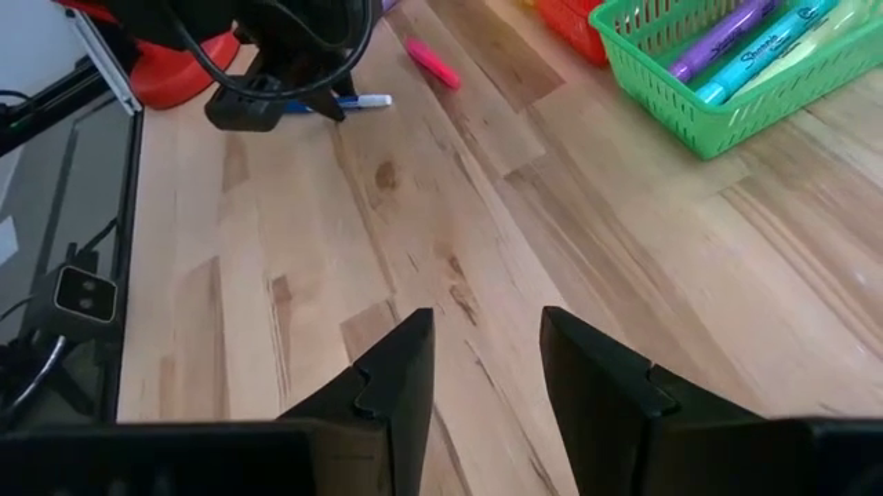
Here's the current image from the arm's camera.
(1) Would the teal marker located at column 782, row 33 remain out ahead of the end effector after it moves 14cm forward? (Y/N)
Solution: Y
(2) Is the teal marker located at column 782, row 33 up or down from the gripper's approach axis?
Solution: up
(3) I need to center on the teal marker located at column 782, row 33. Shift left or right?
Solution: right
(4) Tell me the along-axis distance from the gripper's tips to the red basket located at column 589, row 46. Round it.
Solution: 24cm
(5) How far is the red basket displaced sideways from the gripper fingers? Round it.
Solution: 9cm right
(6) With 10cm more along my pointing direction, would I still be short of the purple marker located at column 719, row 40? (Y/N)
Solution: Y
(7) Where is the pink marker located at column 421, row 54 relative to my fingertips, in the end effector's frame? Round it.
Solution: 4cm left, 8cm up, 34cm forward
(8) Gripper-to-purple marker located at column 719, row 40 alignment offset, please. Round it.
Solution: 16cm right, 8cm up
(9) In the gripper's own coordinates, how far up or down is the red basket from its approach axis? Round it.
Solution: 8cm up
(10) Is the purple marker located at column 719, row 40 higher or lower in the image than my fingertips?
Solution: higher
